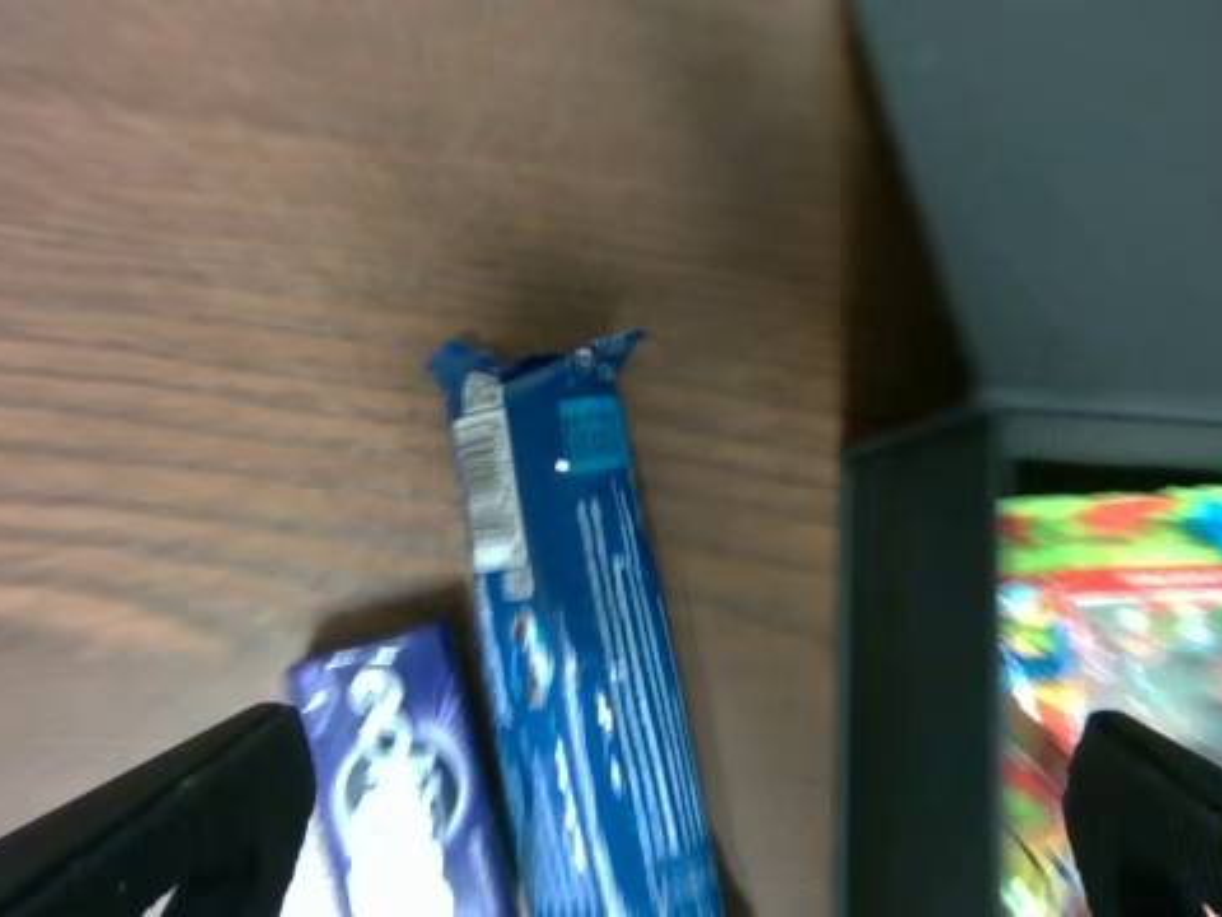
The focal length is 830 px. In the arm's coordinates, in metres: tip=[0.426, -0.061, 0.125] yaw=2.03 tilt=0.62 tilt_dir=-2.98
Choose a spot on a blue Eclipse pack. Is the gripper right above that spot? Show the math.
Blue Eclipse pack: pixel (594, 747)
Where the gripper would land: (593, 661)
Offset right in the image ≈ 0.001 m
Offset up in the image ≈ -0.019 m
Image right, in the arm's axes = (cos(yaw), sin(yaw)) = (cos(2.03), sin(2.03)) = (-0.443, 0.896)
Image up, in the arm's axes = (-sin(yaw), cos(yaw)) = (-0.896, -0.443)
Move = offset right × image right + offset up × image up = 0.001 × (-0.443, 0.896) + (-0.019) × (-0.896, -0.443) = (0.017, 0.009) m
New position = tip + move = (0.426, -0.061) + (0.017, 0.009) = (0.443, -0.052) m
Length of the move = √(0.017² + 0.009²) = 0.019 m
Lined up (within 0.02 m)? 0.019 < 0.02, so yes
